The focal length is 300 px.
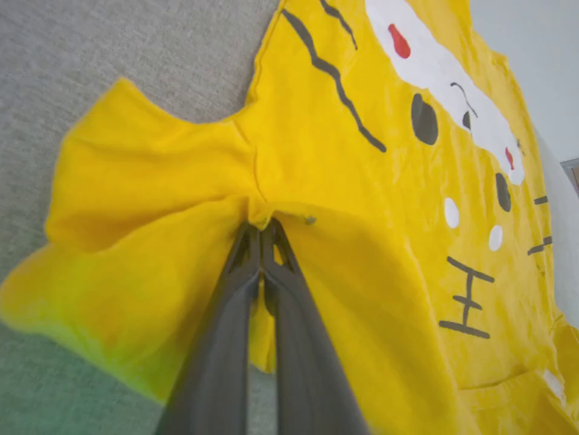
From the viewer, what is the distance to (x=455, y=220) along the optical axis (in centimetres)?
18.6

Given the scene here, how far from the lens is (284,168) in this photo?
117mm

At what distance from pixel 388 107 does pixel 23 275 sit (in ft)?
0.55

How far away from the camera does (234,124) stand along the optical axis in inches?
4.16

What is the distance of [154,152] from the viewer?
8.8 centimetres

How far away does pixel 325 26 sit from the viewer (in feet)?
0.46

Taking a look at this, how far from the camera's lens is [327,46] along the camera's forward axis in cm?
13.8

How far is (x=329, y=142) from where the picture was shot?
130mm

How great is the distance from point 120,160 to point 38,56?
38mm

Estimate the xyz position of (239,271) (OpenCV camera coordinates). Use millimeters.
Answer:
(-14, 15, 80)

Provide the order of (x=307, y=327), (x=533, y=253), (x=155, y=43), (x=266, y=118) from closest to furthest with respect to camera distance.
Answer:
(x=307, y=327) < (x=155, y=43) < (x=266, y=118) < (x=533, y=253)

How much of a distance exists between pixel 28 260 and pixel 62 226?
1.3 cm

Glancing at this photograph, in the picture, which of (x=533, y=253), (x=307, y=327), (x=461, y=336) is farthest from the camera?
(x=533, y=253)

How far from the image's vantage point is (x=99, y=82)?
84mm

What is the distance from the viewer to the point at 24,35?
7.2cm

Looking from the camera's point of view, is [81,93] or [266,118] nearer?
[81,93]

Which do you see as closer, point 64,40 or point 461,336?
point 64,40

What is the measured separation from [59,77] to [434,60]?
23.2 cm

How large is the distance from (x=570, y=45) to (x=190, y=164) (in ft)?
4.38

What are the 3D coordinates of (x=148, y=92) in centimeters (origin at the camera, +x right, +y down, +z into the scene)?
(-4.7, -4.2, 9.3)

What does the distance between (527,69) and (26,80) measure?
4.532ft

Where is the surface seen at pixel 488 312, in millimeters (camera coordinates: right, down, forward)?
(129, 62, 208)

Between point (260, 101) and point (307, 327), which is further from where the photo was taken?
point (260, 101)
